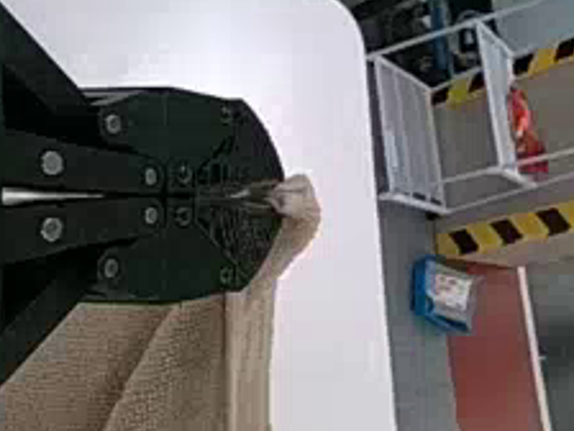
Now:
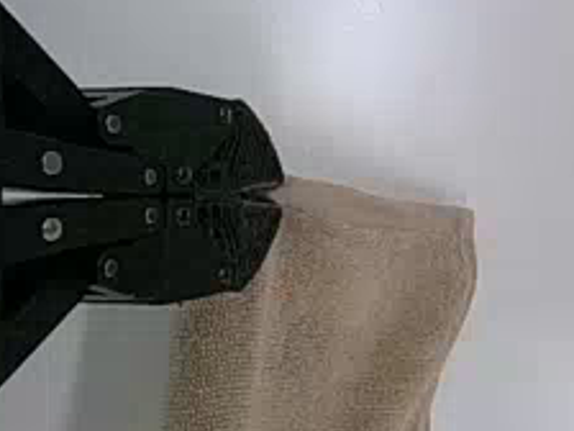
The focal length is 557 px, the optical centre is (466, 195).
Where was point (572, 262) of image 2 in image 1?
[336, 255]
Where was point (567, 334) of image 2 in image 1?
[342, 327]
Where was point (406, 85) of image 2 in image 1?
[91, 57]
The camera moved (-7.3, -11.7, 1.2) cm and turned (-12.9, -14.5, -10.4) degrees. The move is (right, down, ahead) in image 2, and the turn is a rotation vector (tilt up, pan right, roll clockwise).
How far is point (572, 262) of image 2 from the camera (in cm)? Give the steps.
Match in image 1: (336, 255)
Lens distortion: small
Without the rotation = (336, 255) rotated by (12.9, 14.5, 10.4) degrees = (482, 118)
Parallax in y = 118 − 262 = -144 px
Pixels from centre = 118 − 195 = -77 px
Depth = (focal length × move down − pixels from centre × move ahead) / parallax = (557 × (-11.7) − (-77) × 1.2) / (-144) = (-6516.9 − (-92.4)) / (-144) = -6424.5 / (-144) = 44.6 cm
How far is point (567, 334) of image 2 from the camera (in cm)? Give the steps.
Match in image 1: (342, 327)
Lens distortion: small
Without the rotation = (342, 327) rotated by (12.9, 14.5, 10.4) degrees = (477, 187)
Parallax in y = 187 − 334 = -147 px
Pixels from centre = 187 − 195 = -8 px
Depth = (focal length × move down − pixels from centre × move ahead) / parallax = (557 × (-11.7) − (-8) × 1.2) / (-147) = (-6516.9 − (-9.6)) / (-147) = -6507.3 / (-147) = 44.3 cm
